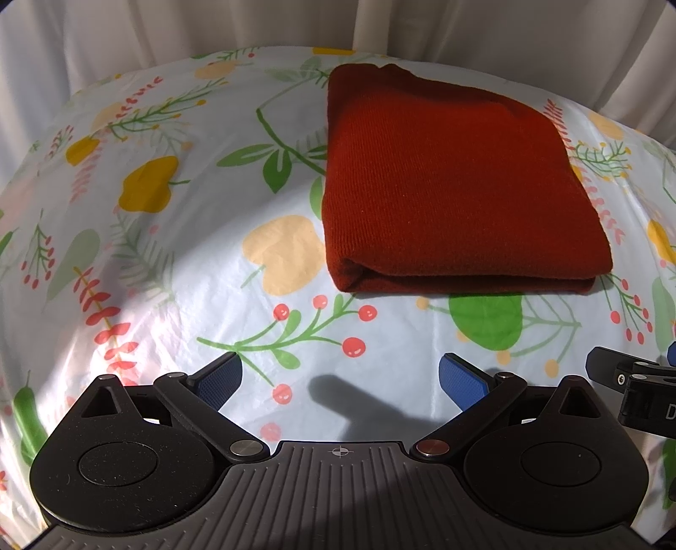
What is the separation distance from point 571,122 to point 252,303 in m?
0.484

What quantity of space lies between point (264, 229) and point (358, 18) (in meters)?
0.358

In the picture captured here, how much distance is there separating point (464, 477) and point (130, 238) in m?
0.290

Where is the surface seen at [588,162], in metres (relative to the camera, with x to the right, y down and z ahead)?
(0.319, -0.150, 0.286)

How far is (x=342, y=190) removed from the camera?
197 millimetres

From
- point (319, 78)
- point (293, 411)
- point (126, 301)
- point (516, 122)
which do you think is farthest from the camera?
point (319, 78)

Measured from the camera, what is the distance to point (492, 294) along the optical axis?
8.41 inches

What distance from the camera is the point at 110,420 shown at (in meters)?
0.059

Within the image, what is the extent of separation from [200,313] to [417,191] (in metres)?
0.168

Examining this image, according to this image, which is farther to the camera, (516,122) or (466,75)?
(466,75)

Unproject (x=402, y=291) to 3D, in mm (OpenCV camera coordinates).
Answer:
(43, 8, 212)

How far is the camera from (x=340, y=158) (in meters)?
0.210

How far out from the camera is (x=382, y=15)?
1.065 feet

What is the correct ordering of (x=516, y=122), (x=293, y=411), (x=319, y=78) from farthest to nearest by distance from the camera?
(x=319, y=78) → (x=516, y=122) → (x=293, y=411)

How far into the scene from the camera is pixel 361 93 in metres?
0.235

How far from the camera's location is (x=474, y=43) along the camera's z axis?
0.364 meters

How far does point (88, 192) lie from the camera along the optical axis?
0.869 ft

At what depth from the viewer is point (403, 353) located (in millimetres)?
197

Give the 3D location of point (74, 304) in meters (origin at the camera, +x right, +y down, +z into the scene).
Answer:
(-0.231, 0.021, 0.203)

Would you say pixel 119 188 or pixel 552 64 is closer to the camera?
pixel 119 188

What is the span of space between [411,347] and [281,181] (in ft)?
0.569

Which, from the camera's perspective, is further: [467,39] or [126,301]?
[467,39]

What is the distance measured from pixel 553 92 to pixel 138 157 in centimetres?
66.5
